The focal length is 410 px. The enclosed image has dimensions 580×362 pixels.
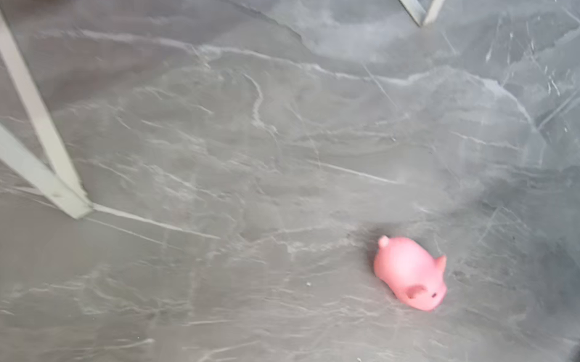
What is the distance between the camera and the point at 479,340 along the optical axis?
245mm

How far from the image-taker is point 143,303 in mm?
247

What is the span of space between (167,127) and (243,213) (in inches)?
3.14

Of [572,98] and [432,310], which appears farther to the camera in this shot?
[572,98]

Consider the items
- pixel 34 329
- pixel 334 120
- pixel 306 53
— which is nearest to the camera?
pixel 34 329

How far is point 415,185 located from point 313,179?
0.070 metres

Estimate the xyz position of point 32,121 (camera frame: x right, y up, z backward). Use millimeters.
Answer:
(-174, 36, -290)

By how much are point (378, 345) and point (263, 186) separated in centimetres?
12.1

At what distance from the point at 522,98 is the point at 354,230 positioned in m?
0.164

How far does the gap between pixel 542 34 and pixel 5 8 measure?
0.410m

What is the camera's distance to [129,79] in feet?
1.013

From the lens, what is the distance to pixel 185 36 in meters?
0.325

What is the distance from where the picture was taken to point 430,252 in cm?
26.6

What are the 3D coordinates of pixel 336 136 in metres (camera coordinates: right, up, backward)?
(0.032, 0.028, -0.297)

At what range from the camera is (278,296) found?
25.1 cm

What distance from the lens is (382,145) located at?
29.6cm

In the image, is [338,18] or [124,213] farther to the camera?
[338,18]

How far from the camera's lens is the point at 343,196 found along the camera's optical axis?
0.279m

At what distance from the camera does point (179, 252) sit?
260mm

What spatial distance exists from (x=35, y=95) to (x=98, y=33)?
0.063m

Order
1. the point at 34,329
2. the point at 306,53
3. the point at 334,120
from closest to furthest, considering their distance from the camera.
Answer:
the point at 34,329 → the point at 334,120 → the point at 306,53

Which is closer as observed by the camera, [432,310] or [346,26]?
[432,310]

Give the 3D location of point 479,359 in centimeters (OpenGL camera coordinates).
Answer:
(11.6, -10.2, -24.1)
